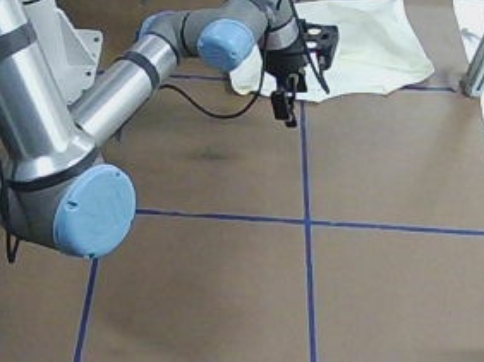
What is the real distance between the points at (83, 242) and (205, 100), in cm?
77.9
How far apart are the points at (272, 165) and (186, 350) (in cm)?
45.1
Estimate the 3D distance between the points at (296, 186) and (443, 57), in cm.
55.6
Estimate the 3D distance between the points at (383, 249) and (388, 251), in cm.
1.0
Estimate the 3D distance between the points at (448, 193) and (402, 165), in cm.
10.7
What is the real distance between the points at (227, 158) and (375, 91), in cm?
39.7
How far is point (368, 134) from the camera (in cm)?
137.6
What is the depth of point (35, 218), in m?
0.760
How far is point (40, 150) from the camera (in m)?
0.718
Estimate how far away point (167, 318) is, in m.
1.117
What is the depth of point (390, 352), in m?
1.083
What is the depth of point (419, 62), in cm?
147.3
